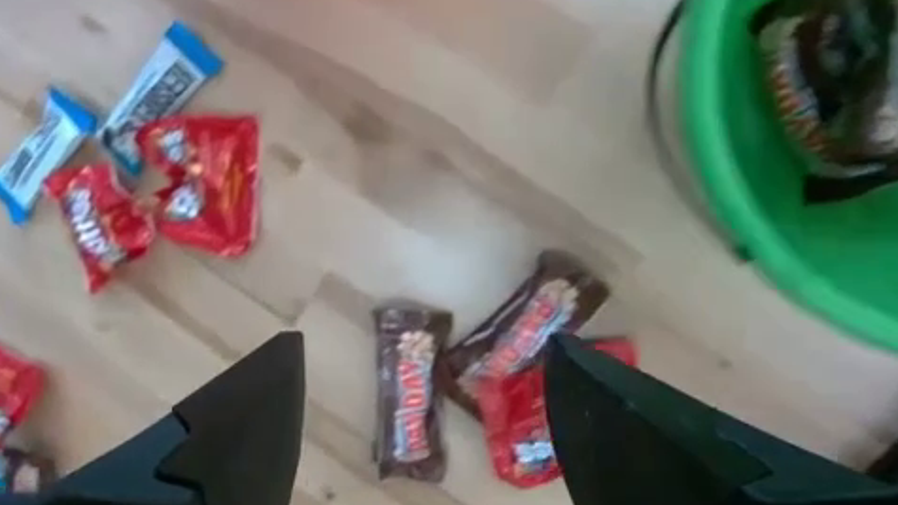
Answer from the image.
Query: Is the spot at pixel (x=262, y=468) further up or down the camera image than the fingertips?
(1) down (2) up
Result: 1
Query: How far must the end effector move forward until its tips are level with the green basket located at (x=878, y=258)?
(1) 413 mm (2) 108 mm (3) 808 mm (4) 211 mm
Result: 2
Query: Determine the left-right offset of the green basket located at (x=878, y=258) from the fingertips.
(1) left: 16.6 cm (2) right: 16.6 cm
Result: 2
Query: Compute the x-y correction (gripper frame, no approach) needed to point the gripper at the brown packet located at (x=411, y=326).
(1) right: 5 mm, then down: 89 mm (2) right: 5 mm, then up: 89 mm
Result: 1
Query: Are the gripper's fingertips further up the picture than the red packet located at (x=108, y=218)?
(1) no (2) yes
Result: 1
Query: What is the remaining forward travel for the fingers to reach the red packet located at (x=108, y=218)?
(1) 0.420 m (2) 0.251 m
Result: 2
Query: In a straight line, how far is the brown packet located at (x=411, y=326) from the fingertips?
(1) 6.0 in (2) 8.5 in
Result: 2
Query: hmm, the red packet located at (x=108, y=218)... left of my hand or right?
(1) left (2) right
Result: 1
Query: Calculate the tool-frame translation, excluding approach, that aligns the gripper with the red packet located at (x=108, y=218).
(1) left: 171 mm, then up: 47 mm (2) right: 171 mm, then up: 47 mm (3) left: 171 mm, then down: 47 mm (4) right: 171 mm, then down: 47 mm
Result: 3
